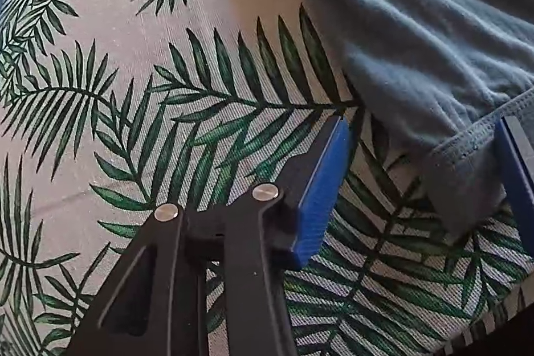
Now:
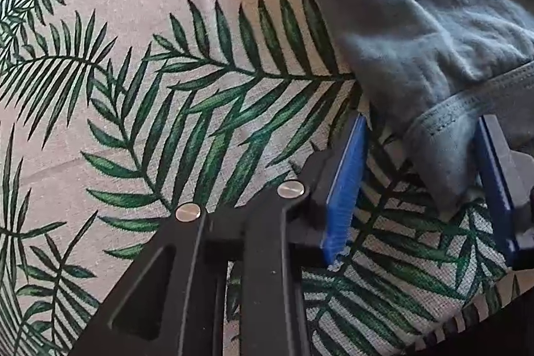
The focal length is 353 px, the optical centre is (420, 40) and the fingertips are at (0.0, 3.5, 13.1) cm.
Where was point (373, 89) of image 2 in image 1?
[386, 117]
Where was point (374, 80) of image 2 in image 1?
[387, 107]
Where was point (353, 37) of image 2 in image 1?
[357, 63]
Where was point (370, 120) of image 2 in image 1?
[373, 146]
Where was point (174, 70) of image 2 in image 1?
[176, 102]
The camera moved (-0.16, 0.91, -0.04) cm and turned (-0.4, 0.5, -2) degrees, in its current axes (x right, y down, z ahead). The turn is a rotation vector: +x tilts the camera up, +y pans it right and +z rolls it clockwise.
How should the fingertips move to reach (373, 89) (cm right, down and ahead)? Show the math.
In image 1: (386, 117)
Lens distortion: small
Without the rotation = (386, 117) rotated by (0.4, -0.5, 2) degrees = (380, 113)
Parallax in y = 113 − 89 = 24 px
Pixels from centre = 113 − 40 = 73 px
Depth = (focal length × move down − pixels from centre × move ahead) ÷ parallax = (353 × 0.91 − 73 × (-0.04)) ÷ 24 = (321.23 − (-2.92)) ÷ 24 = 324.15 ÷ 24 = 13.5 cm
Right of the camera = (x − centre x) × depth ÷ focal length = (373 − 420) × 13.5 ÷ 353 = -1.8 cm
Down from the camera = (y − centre y) × depth ÷ focal length = (89 − 40) × 13.5 ÷ 353 = 1.9 cm
Offset = (right, down, depth) − fingertips = (-1.8, 1.9, 13.5) − (0.0, 3.5, 13.1) = (-1.8, -1.6, 0.4) cm
Between the fingers? maybe
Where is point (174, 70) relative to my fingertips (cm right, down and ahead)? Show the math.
In image 1: (176, 102)
Lens distortion: too large to triangulate
Depth ≈ 12.2 cm
Right of the camera ≈ -10.4 cm
Down from the camera ≈ 1.2 cm
Offset = (right, down, depth) − fingertips = (-10.4, 1.2, 12.2) − (0.0, 3.5, 13.1) = (-10.4, -2.3, -0.9) cm
Between the fingers? no
